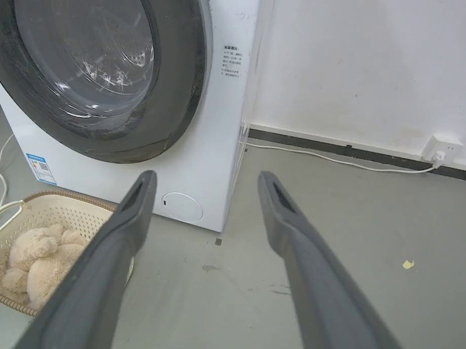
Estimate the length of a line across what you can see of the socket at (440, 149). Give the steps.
Physical span ≈ 10.5 cm
Endpoints: (428, 141), (455, 158)
Apparent span = √((455 - 428)² + (158 - 141)²) = 32 px
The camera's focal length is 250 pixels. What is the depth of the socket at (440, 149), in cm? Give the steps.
Depth = focal length · physical span / apparent span = 250 · 10.5 / 32 = 82.0 cm
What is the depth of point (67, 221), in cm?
62.8
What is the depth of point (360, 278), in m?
0.600
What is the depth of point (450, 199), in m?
0.815
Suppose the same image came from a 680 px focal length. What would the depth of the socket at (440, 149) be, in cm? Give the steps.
Depth = focal length · physical span / apparent span = 680 · 10.5 / 32 = 223.1 cm
